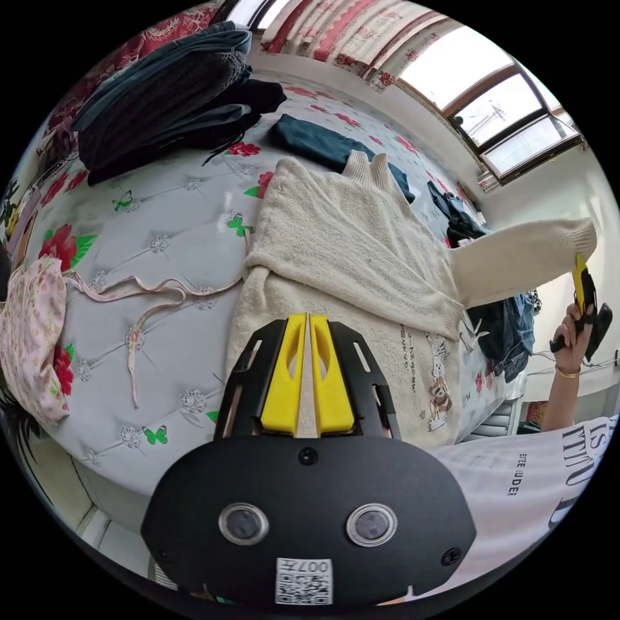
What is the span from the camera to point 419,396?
28.6cm

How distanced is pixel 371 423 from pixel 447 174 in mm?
1958

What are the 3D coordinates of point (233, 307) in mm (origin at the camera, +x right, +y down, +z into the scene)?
(-102, -9, 217)

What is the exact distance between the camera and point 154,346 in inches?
6.58

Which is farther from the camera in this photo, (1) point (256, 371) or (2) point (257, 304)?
(2) point (257, 304)

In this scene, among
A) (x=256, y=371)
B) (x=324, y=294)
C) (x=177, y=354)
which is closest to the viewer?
(x=256, y=371)

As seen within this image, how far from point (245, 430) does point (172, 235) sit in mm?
276

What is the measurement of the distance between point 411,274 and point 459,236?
43.3 centimetres

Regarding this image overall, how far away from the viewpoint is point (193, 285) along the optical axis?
0.20 metres

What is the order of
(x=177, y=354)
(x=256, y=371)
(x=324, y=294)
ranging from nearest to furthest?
(x=256, y=371)
(x=177, y=354)
(x=324, y=294)

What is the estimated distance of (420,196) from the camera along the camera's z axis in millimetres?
536

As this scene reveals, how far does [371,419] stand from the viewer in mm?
62

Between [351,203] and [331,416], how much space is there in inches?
14.92

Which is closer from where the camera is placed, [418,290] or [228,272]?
[228,272]

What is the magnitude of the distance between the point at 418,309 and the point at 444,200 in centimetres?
79.5

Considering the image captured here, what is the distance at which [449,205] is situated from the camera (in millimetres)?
648

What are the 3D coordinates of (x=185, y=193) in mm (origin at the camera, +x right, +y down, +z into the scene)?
(-213, -200, 215)

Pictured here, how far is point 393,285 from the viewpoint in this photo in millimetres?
303

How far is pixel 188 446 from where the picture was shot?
153 millimetres

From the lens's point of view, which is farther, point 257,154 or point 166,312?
point 257,154

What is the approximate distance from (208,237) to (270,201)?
0.11 metres

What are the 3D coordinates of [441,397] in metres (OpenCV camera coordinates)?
(0.271, 0.177, 0.303)

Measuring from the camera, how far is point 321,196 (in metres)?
0.28
